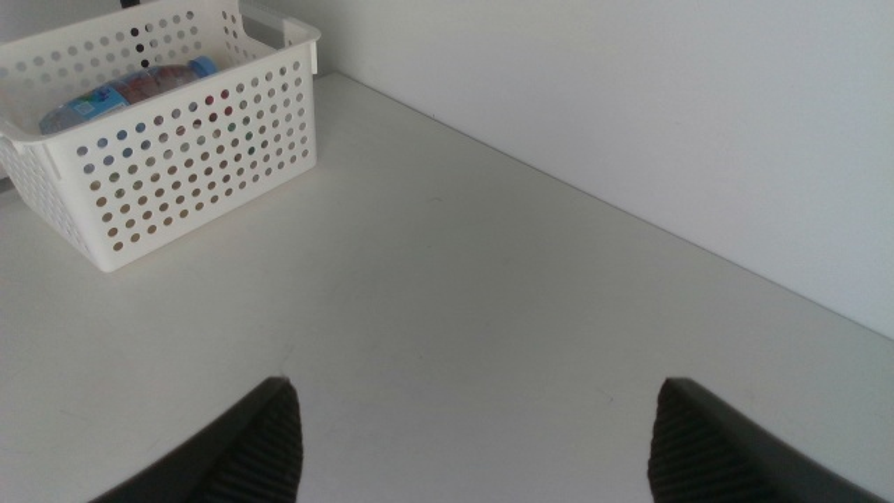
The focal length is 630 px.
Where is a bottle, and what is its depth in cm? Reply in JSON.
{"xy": [154, 81], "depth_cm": 64.3}
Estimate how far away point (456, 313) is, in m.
0.554
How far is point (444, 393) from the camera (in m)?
0.489
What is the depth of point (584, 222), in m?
0.654
